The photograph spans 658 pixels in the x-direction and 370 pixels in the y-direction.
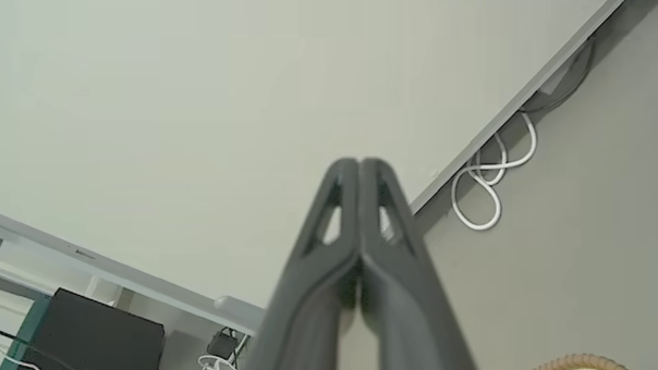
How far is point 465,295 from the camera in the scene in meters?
0.82

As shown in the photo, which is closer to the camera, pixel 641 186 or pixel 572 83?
pixel 641 186

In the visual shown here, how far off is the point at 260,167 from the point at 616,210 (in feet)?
1.70

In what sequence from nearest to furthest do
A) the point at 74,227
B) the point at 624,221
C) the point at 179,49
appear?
the point at 624,221 → the point at 179,49 → the point at 74,227

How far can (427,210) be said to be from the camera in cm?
100.2

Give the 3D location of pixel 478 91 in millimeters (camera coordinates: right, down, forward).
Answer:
(225, -141, 782)

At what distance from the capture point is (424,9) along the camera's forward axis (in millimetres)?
701

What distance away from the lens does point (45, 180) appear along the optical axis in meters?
0.86

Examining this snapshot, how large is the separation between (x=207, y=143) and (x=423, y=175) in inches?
13.78

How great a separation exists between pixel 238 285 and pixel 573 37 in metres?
0.73

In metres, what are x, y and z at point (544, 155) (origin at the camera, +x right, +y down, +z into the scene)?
(0.329, -0.046, 0.794)

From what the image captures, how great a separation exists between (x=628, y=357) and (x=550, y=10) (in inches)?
17.87

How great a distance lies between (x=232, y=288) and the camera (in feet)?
3.41

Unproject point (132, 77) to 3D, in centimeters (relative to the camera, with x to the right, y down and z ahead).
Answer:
(-27.7, -15.2, 75.7)

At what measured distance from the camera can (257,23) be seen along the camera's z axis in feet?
2.33

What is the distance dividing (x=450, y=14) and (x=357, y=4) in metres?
0.13

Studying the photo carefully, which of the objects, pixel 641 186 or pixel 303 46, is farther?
pixel 303 46

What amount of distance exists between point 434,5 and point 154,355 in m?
2.02

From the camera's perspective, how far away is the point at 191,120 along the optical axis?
31.62 inches

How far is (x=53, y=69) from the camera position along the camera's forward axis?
746mm

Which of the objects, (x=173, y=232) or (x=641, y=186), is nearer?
(x=641, y=186)

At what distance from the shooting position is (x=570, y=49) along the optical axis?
73.8 cm

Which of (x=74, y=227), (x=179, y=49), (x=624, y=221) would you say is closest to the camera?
(x=624, y=221)
